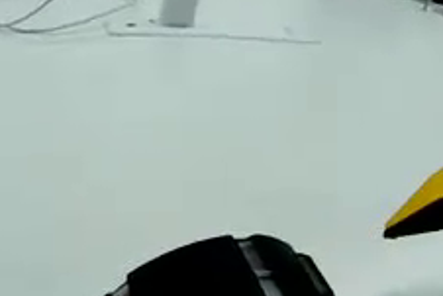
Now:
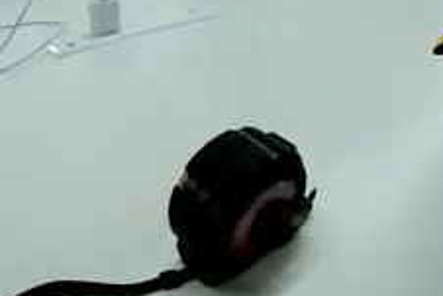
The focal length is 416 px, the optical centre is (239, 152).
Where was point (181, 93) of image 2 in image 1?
[229, 123]
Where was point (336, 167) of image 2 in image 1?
[389, 294]
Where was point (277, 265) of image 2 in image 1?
out of view
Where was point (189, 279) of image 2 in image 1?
out of view
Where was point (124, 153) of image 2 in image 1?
[118, 182]
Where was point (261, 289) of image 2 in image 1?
out of view
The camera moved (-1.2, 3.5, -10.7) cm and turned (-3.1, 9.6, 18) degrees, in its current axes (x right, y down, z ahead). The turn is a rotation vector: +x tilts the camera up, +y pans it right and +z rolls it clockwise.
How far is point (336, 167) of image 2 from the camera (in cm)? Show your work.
In image 1: (389, 294)
Lens distortion: too large to triangulate
Estimated depth ≈ 35.8 cm
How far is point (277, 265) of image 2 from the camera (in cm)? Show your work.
In image 1: out of view, so can't triangulate
Estimated depth ≈ 26.8 cm
